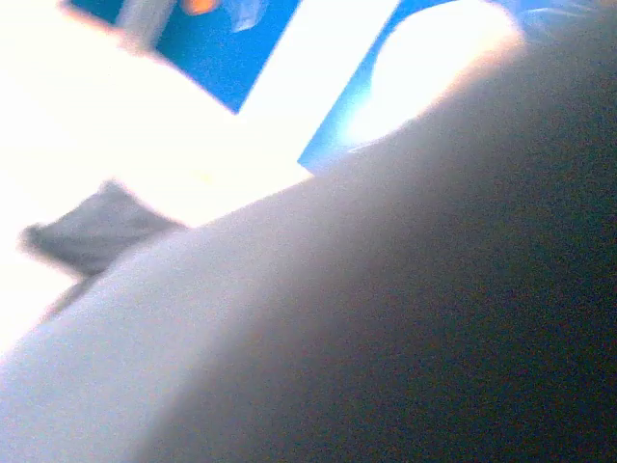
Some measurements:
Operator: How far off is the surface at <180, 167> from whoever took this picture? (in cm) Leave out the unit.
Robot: 64
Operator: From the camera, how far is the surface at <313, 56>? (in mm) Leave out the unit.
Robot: 558
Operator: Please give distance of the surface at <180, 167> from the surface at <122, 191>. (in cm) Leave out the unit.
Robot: 17
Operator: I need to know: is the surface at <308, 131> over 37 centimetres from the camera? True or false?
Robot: True.
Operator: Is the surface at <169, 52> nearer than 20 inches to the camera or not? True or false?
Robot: False.
